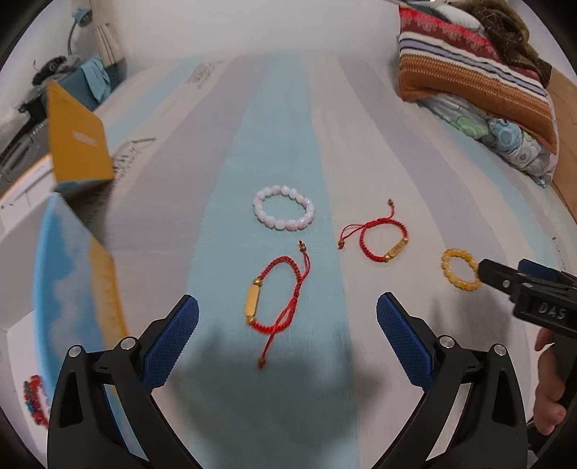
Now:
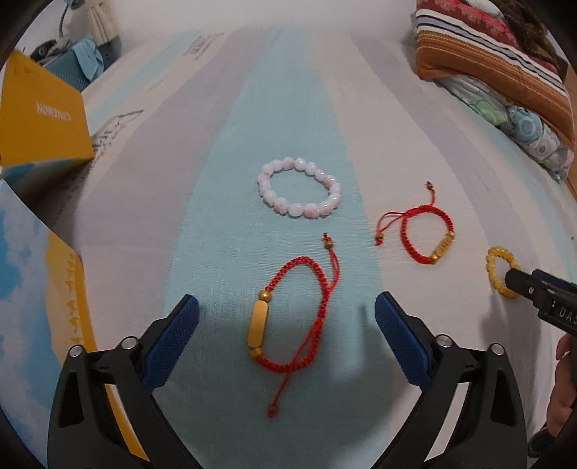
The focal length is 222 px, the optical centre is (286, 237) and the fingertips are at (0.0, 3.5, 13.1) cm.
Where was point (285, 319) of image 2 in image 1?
[271, 297]
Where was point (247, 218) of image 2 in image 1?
[245, 230]
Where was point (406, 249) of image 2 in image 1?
[363, 251]
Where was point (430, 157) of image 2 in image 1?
[396, 177]
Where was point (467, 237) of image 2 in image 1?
[421, 242]
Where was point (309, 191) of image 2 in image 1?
[291, 210]
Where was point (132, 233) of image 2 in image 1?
[158, 241]
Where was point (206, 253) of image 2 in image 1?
[217, 254]
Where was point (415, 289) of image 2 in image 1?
[369, 280]
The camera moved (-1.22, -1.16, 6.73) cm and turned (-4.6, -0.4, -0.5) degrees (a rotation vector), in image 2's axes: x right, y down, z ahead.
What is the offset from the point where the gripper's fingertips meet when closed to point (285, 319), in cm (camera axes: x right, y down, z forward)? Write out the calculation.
Same point in image 1: (271, 297)
Lens distortion: small
Corrected for the turn = (271, 297) rotated by (4.6, 0.4, 0.5) degrees = (272, 278)
Disparity in y = 278 - 319 = -41 px
Pixels from centre = 278 - 237 = 41 px
Depth = (focal length * move down - pixels from centre * move ahead) / disparity = (222 * (-1.16) - 41 * 6.73) / (-41) = (-257.52 - 275.93) / (-41) = -533.45 / (-41) = 13.0 cm
Right of the camera: about -0.1 cm
Down from the camera: about 5.0 cm
Offset = (right, down, depth) - fingertips = (-0.1, 5.0, 13.0) - (0.0, 3.5, 13.1) = (-0.1, 1.5, -0.1) cm
Is that point where the fingertips would close? maybe
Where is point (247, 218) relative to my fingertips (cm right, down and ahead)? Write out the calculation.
Same point in image 1: (245, 230)
Lens distortion: small
Corrected for the turn = (245, 230) rotated by (4.6, 0.4, 0.5) degrees = (247, 212)
Disparity in y = 212 - 218 = -6 px, too small to triangulate
Estimated depth: about 16.8 cm
Right of the camera = (x - centre x) * depth / focal length = (247 - 286) * 16.8 / 222 = -3.0 cm
Down from the camera = (y - centre y) * depth / focal length = (218 - 237) * 16.8 / 222 = -1.4 cm
Offset = (right, down, depth) - fingertips = (-3.0, -1.4, 16.8) - (0.0, 3.5, 13.1) = (-3.0, -4.9, 3.7) cm
Is that point where the fingertips would close? no
